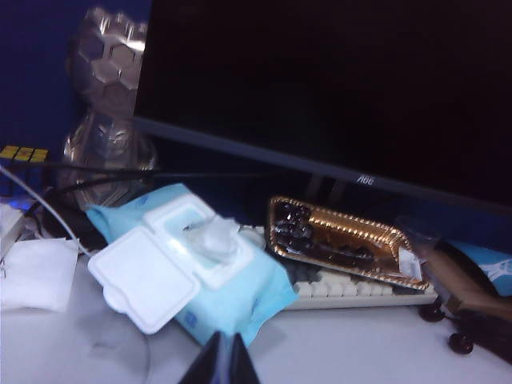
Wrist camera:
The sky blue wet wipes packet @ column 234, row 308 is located 273 millimeters from the end effector's fingertips.
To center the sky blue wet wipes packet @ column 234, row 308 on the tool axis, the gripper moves 21 millimeters left and 193 millimeters down.
